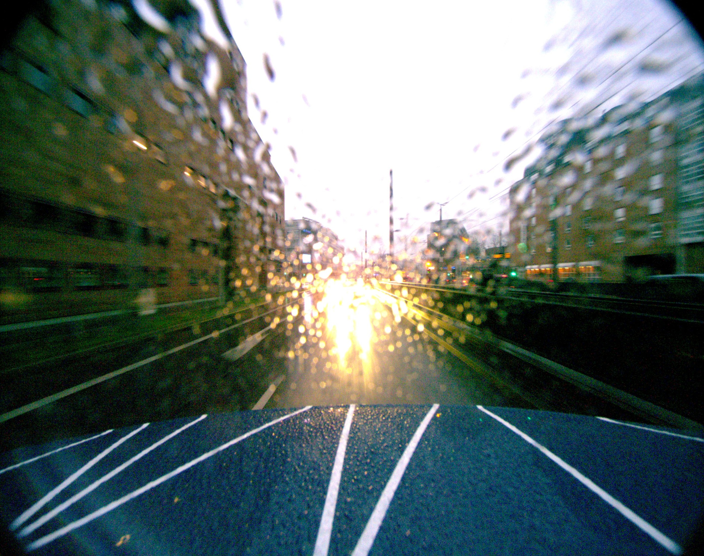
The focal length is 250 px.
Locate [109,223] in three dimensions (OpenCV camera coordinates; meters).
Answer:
(-10.08, -2.34, 10.20)

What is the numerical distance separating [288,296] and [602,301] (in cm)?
2150

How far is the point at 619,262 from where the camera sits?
106ft

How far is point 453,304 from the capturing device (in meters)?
6.09

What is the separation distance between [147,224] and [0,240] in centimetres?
513

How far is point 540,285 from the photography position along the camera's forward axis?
20.1 m

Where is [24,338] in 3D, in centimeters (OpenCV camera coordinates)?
(-941, 164, 708)

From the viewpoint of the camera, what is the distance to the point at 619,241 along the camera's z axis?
32450 mm

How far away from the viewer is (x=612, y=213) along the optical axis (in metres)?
33.1

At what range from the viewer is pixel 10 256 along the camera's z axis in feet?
23.7

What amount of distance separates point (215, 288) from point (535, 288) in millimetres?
25110

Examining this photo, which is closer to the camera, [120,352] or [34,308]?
[120,352]

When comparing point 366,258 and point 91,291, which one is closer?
point 91,291

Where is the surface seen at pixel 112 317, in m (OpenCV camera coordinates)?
(-9.97, 1.51, 10.21)

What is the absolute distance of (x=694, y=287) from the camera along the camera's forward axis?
10752 millimetres

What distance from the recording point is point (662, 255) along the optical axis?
30813 mm

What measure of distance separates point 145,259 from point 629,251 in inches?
1924

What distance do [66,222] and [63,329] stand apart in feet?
12.2

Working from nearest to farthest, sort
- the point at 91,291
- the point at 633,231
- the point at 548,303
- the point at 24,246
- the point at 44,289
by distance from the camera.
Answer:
1. the point at 24,246
2. the point at 44,289
3. the point at 91,291
4. the point at 548,303
5. the point at 633,231

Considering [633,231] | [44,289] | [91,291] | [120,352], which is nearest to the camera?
[120,352]

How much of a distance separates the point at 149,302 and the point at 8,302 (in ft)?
10.6

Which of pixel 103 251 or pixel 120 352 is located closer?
pixel 120 352

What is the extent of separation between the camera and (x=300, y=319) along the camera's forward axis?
1031 centimetres
